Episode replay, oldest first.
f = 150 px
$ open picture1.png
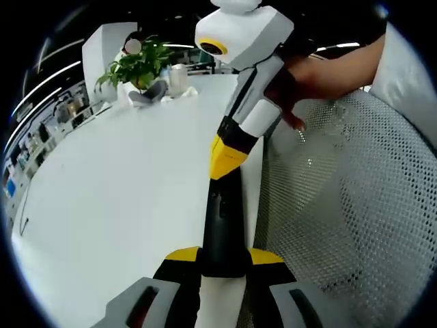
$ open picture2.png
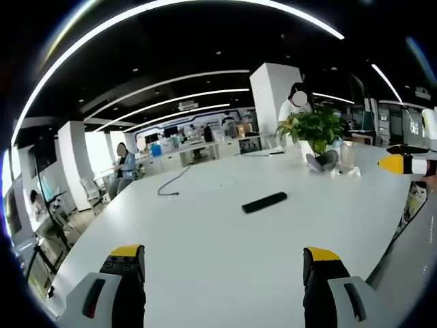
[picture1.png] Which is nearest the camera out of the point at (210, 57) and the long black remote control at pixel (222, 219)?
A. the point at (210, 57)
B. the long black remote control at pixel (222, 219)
B
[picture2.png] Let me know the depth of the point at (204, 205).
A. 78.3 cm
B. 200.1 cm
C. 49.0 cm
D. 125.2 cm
C
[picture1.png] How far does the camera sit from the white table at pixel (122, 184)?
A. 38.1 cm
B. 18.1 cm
B
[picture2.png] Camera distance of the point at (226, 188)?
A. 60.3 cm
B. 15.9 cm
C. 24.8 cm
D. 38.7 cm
A
